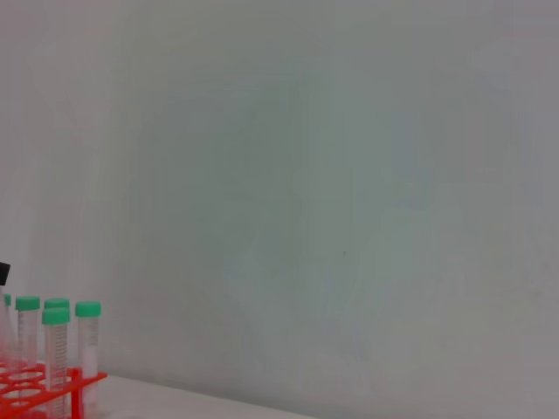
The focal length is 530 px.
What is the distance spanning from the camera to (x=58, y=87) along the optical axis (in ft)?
2.395

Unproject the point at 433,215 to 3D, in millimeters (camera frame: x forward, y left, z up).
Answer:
(515, -144, -4)

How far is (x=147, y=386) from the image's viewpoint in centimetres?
63.2

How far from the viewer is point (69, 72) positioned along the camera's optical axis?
28.39 inches

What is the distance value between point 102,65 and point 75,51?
0.054 metres

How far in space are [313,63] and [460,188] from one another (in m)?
0.203

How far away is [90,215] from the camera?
705mm

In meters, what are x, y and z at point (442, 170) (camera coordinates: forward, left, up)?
(0.511, -0.151, 0.039)

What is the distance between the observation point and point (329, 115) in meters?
0.559

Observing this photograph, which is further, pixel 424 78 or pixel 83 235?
pixel 83 235

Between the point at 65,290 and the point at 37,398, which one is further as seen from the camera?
the point at 65,290

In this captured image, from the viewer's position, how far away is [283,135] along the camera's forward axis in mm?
583

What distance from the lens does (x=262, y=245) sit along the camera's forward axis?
1.951ft

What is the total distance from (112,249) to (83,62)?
252mm

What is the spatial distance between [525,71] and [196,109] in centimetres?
35.5

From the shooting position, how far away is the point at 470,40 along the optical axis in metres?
0.501
